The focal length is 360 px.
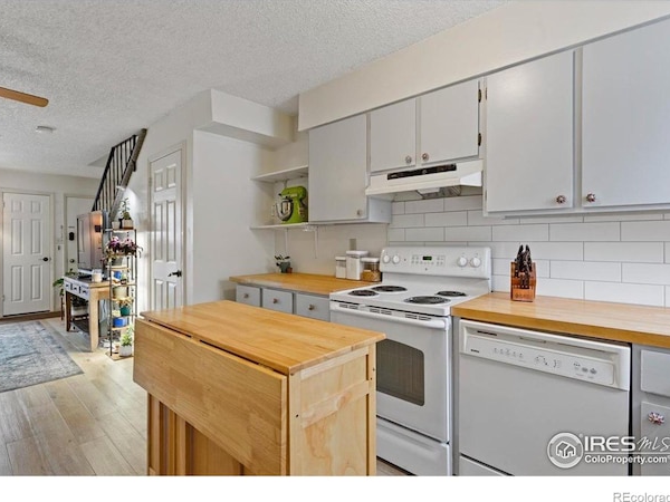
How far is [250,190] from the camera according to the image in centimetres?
356

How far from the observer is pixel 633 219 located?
182cm

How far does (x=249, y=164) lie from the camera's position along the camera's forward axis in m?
3.53

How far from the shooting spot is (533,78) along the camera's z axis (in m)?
1.86

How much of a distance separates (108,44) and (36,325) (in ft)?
16.0

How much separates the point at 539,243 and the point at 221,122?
8.26 feet

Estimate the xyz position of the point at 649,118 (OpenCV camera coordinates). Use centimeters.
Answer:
(134, -57, 156)

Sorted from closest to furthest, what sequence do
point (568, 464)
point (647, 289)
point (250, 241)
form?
point (568, 464) < point (647, 289) < point (250, 241)

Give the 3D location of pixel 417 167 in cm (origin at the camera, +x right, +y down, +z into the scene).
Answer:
(52, -53, 230)

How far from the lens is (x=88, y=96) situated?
3.06 metres

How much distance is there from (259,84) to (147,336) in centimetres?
217

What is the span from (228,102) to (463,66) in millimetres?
1894

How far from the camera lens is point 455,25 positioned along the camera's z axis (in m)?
2.11

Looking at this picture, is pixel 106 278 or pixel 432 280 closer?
pixel 432 280

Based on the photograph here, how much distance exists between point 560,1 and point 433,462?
2.36 metres

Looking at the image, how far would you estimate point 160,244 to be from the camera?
3.68m

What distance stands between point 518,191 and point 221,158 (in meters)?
2.51

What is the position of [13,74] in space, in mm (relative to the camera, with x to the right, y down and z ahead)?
(-2401, -1323, 2622)

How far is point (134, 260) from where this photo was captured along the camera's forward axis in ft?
13.8

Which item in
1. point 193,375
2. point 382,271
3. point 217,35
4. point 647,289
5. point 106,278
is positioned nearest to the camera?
point 193,375

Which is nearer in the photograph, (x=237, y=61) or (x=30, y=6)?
(x=30, y=6)

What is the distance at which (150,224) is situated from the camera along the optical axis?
3896 mm
